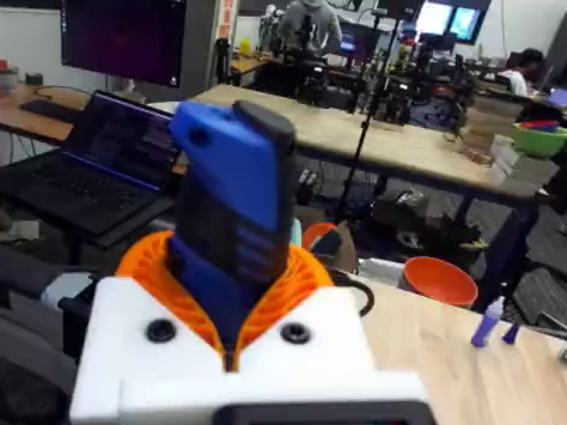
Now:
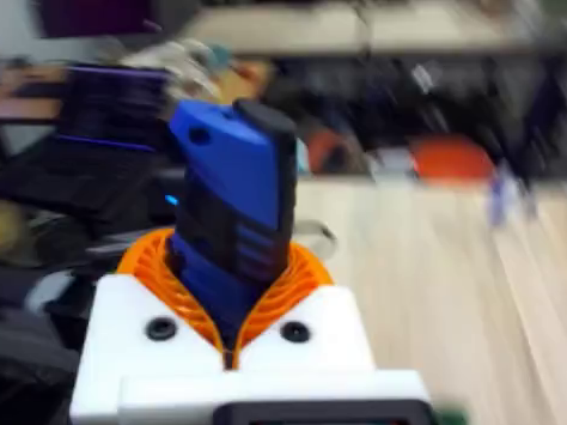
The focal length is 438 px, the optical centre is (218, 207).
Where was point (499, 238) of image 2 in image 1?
[482, 361]
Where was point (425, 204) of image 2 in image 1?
[414, 310]
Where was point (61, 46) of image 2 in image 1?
[79, 78]
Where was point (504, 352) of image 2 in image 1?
out of view
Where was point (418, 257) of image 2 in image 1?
[405, 359]
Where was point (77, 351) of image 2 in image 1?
[71, 364]
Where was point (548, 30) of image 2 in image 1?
[524, 187]
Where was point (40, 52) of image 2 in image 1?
[58, 77]
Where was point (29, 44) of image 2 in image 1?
[50, 68]
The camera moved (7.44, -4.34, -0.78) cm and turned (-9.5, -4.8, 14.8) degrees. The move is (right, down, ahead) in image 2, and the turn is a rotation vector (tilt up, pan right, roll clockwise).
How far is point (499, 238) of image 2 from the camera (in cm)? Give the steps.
Same point in image 1: (482, 361)
Lens distortion: small
With the camera's turn undone = (482, 361) rotated by (9.5, 4.8, -14.8) degrees = (548, 213)
Parallax in x = 548 - 499 = 49 px
Pixels from centre = 548 - 218 = 330 px
Depth = (focal length · move right - pixels from centre · move ahead) / parallax = (438 · 7.44 - 330 · (-0.78)) / 49 = (3258.72 - (-257.4)) / 49 = 3516.12 / 49 = 71.8 cm
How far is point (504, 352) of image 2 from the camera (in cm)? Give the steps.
Same point in image 1: out of view, so can't triangulate
Depth by eye ≈ 54.3 cm
